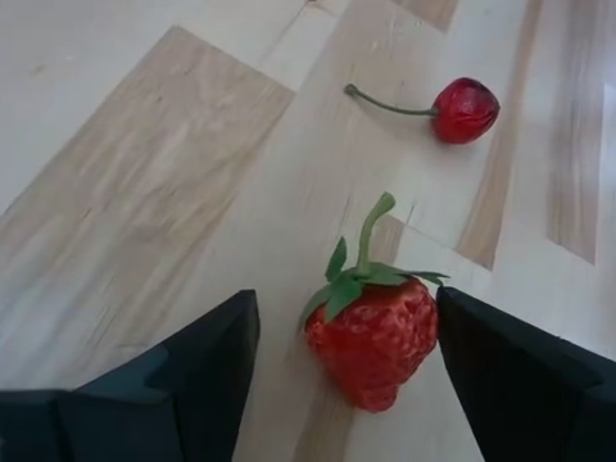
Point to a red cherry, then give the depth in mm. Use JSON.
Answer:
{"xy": [465, 109], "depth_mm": 144}

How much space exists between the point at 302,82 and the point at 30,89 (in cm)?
8.3

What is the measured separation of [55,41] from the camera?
0.400ft

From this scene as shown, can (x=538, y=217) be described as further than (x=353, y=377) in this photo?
Yes

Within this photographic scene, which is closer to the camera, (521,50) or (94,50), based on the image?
(94,50)

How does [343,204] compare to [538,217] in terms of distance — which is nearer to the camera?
[343,204]

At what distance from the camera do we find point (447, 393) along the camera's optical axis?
0.396ft

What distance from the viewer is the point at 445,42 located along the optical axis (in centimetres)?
18.1

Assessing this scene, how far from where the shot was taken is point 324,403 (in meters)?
0.109

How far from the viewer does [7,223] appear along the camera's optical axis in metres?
0.100

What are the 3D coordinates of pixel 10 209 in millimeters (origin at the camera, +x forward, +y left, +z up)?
(101, 74, 5)

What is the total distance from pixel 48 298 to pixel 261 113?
3.20 inches

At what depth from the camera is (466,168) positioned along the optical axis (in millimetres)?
157

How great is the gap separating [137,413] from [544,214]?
6.37 inches

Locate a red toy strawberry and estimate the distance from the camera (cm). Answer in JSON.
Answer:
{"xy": [375, 336], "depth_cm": 9.1}

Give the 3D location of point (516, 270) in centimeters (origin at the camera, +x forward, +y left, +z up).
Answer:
(14.6, -7.3, -1.4)

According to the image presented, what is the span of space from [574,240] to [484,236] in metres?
0.043

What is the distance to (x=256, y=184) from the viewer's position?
0.413 ft

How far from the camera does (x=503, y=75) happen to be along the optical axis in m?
0.186
